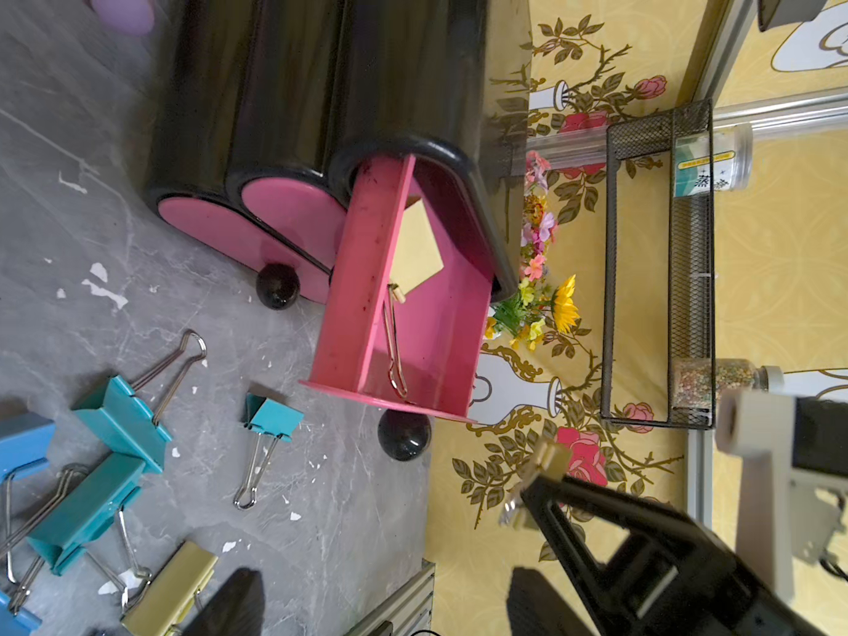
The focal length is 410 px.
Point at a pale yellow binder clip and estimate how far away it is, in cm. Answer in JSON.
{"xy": [161, 609], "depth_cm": 23.4}
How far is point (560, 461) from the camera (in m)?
0.233
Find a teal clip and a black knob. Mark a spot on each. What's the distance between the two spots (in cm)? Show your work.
Teal clip: pixel (116, 414), depth ≈ 20.5 cm
Black knob: pixel (403, 429), depth ≈ 22.3 cm
Difference across the image ≈ 14.5 cm
Depth difference = 22.3 - 20.5 = 1.8 cm
Total distance = √(difference across the image² + depth difference²) = √(14.5² + 1.8²) = 14.6 cm
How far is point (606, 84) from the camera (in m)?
0.649
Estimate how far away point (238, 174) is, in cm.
19.1
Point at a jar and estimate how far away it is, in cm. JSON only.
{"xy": [740, 373], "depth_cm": 52.0}
